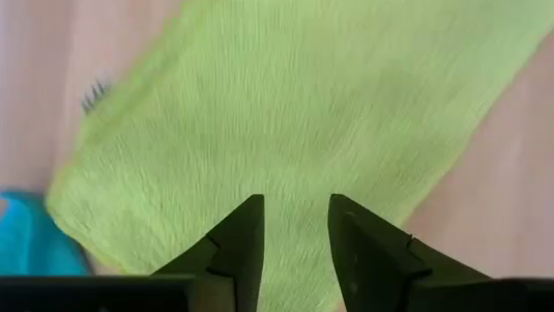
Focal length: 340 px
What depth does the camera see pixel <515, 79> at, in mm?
About 149 millimetres from the camera.

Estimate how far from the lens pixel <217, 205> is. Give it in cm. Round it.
Approximately 16 centimetres.

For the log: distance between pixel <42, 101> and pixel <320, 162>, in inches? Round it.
roughly 6 inches

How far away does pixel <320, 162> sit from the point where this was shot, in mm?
Around 159 millimetres.

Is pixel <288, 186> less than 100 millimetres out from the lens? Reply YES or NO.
NO

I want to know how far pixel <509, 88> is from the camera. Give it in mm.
Looks like 149 millimetres.

